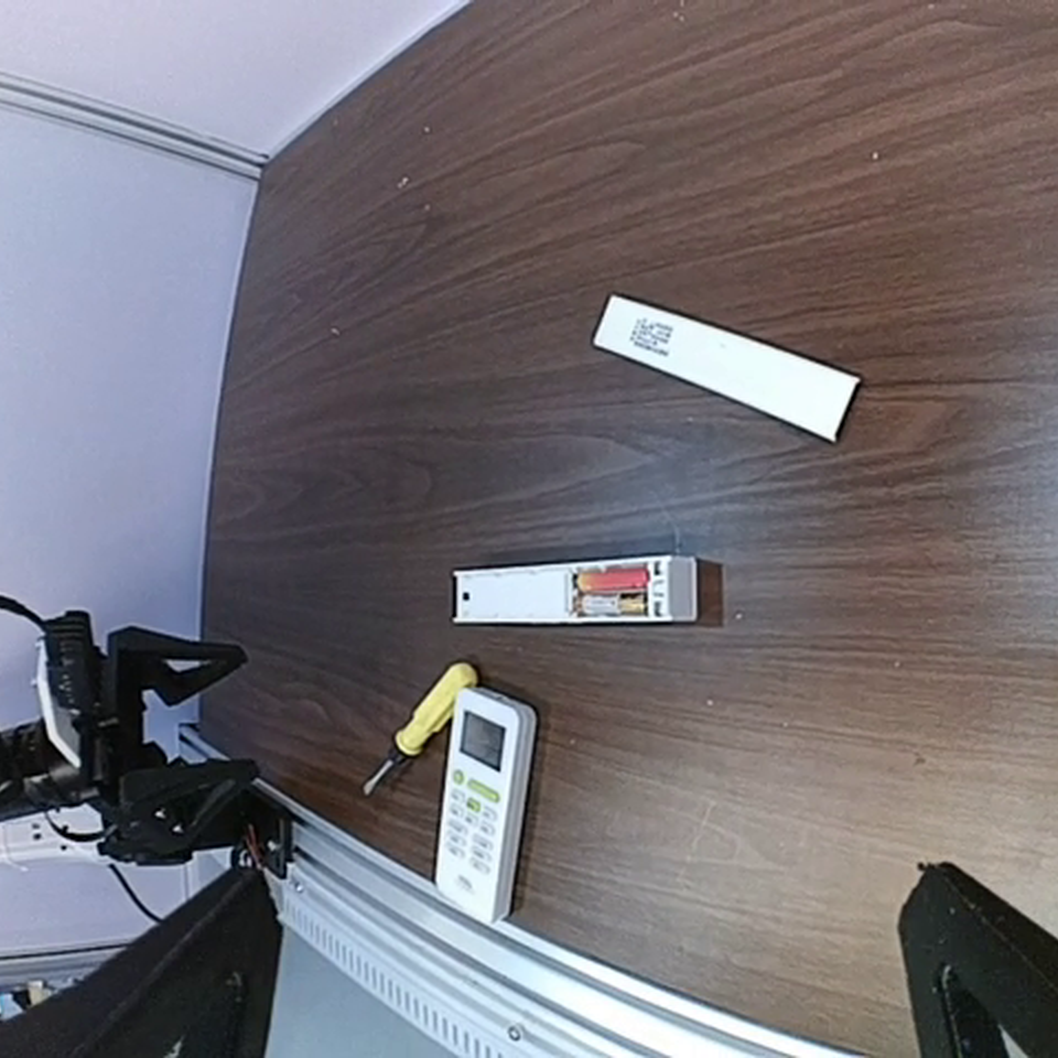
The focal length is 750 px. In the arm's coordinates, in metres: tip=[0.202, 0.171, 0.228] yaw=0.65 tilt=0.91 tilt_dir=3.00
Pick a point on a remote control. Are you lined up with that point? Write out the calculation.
Remote control: at (492, 726)
Where the gripper would land if it went straight down: (978, 735)
Offset right in the picture ~ -0.254 m
Offset up in the picture ~ 0.001 m
Picture right, in the arm's axes = (cos(yaw), sin(yaw)) = (cos(0.65), sin(0.65)) = (0.796, 0.605)
Picture up, in the arm's axes = (-sin(yaw), cos(yaw)) = (-0.605, 0.796)
Move = offset right * picture right + offset up * picture up = -0.254 * (0.796, 0.605) + 0.001 * (-0.605, 0.796) = (-0.203, -0.153) m
Target = tip + move = (0.202, 0.171) + (-0.203, -0.153) = (-0.001, 0.018) m
Distance to move = sqrt((-0.203)**2 + (-0.153)**2) = 0.254 m
Lined up (within 0.02 m)? 0.254 >= 0.02, so no
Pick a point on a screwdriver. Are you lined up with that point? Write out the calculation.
Screwdriver: at (428, 717)
Where the gripper would land if it went straight down: (978, 735)
Offset right in the picture ~ -0.314 m
Offset up in the picture ~ 0.003 m
Picture right, in the arm's axes = (cos(yaw), sin(yaw)) = (cos(0.65), sin(0.65)) = (0.796, 0.605)
Picture up, in the arm's axes = (-sin(yaw), cos(yaw)) = (-0.605, 0.796)
Move = offset right * picture right + offset up * picture up = -0.314 * (0.796, 0.605) + 0.003 * (-0.605, 0.796) = (-0.252, -0.188) m
Target = tip + move = (0.202, 0.171) + (-0.252, -0.188) = (-0.050, -0.017) m
Distance to move = sqrt((-0.252)**2 + (-0.188)**2) = 0.314 m
Lined up (within 0.02 m)? 0.314 >= 0.02, so no
